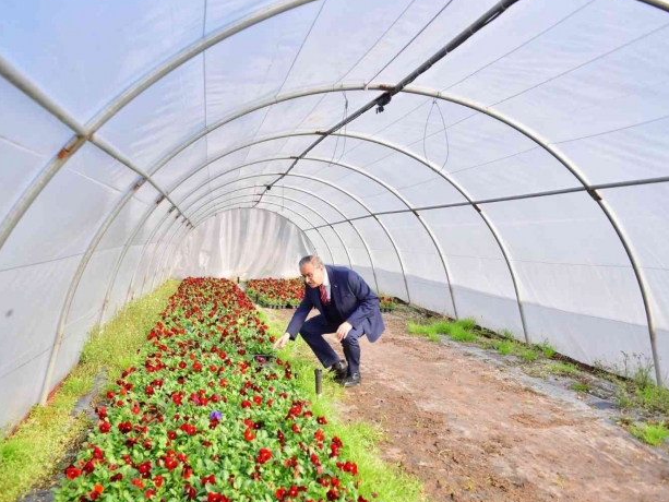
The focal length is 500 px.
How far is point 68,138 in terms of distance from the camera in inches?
116

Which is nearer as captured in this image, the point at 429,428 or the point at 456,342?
the point at 429,428

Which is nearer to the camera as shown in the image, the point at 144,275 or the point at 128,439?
the point at 128,439

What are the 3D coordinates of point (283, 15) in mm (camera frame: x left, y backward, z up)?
(348, -3355, 1583)

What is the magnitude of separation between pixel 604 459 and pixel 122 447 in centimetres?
373

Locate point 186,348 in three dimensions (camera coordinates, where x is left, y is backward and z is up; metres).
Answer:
(1.76, -5.84, -1.15)

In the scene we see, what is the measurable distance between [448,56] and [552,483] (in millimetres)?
3666

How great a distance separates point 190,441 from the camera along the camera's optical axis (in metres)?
3.34

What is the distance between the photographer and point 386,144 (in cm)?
766

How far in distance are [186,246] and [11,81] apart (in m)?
15.9

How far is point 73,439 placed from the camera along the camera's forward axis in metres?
3.75

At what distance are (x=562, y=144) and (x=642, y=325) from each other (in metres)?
2.39

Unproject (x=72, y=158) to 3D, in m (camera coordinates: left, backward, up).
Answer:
(1.72, -3.20, 0.60)

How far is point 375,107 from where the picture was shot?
6329 millimetres

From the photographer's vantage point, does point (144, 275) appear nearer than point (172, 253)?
Yes

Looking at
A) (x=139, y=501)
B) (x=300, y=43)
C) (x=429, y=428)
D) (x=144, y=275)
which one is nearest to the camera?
(x=139, y=501)

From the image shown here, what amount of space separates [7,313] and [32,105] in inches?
64.4

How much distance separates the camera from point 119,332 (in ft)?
21.3

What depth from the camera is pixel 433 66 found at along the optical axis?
4.89 meters

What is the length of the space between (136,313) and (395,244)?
645cm

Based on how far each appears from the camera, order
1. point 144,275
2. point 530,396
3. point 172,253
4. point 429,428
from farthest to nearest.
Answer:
point 172,253 > point 144,275 > point 530,396 > point 429,428

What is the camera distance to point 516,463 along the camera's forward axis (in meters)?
4.07

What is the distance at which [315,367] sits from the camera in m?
6.01
